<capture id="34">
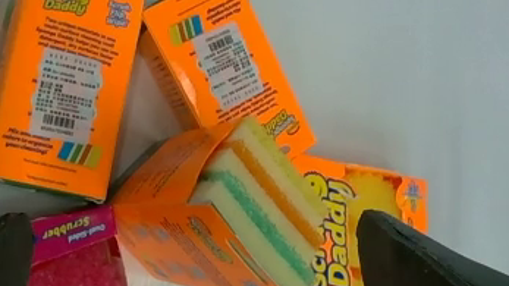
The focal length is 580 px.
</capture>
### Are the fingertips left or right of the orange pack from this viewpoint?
Right

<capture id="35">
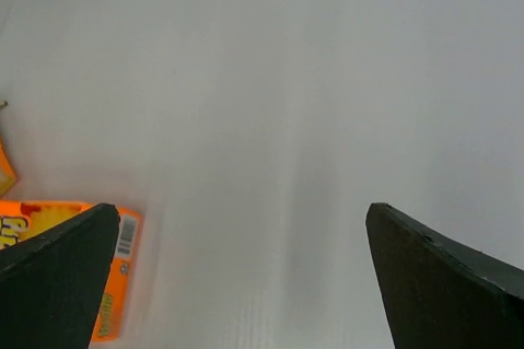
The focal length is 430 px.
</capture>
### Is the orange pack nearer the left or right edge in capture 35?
Left

